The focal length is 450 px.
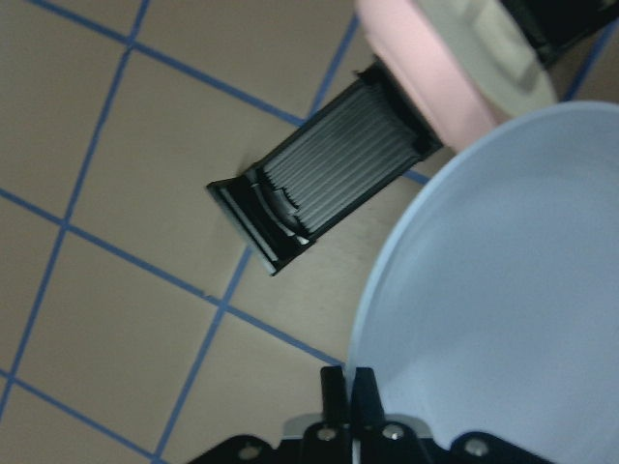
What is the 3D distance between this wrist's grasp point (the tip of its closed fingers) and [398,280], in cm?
5.5

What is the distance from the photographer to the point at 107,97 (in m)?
0.540

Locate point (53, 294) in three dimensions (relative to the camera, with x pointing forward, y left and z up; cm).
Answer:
(59.1, 34.1, -8.0)

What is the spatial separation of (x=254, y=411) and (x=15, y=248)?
0.379 meters

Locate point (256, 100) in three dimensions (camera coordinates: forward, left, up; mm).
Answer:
(509, 63, 152)

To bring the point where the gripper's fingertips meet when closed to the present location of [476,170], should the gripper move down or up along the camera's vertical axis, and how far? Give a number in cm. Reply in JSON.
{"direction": "up", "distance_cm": 8.3}

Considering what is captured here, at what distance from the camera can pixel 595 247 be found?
210 mm

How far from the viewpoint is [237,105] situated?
51.4 centimetres

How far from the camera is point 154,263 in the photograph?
0.560m

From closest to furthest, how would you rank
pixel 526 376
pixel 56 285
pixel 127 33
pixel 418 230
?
pixel 418 230 < pixel 526 376 < pixel 127 33 < pixel 56 285

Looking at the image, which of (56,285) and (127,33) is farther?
(56,285)

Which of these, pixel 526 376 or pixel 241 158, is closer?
pixel 526 376

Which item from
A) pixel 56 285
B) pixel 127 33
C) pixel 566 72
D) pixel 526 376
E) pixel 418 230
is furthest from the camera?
pixel 56 285

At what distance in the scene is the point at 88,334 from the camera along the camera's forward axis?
0.590 meters

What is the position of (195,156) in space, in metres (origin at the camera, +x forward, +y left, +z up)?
(0.531, 0.137, 0.092)

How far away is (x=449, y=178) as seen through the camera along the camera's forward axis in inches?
6.77

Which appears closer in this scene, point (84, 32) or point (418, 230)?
point (418, 230)

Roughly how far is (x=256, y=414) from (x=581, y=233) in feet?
1.539

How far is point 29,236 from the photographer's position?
0.584 m

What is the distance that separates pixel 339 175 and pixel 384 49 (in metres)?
0.186

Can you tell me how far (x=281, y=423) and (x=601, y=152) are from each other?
489 millimetres

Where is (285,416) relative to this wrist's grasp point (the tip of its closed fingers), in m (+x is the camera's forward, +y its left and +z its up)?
(0.401, 0.045, -0.171)

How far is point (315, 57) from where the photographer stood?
49.2 cm

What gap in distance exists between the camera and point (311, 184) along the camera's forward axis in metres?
0.485

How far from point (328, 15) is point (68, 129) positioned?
0.343 metres

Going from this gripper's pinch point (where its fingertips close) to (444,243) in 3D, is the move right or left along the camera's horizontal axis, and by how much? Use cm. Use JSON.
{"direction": "right", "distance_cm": 4.6}

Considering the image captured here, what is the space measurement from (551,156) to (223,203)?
0.335 metres
